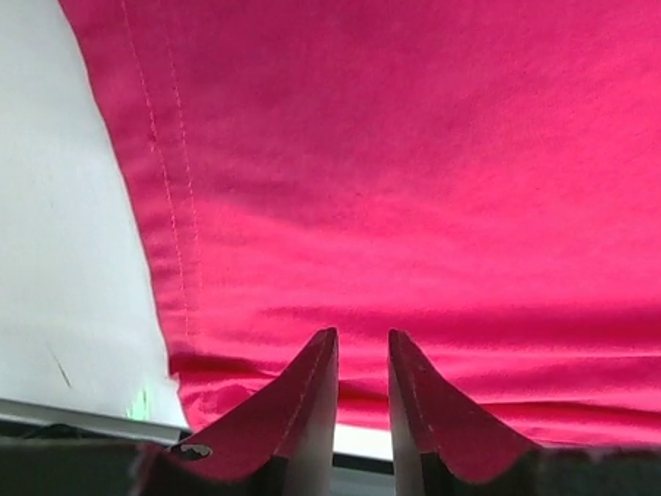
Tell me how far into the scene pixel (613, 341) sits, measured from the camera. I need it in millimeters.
about 190mm
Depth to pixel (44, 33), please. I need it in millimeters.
about 125mm
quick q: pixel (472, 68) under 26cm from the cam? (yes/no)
yes
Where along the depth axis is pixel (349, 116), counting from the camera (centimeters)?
about 13.0cm
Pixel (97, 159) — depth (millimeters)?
about 157mm
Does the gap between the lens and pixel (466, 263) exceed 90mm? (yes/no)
yes
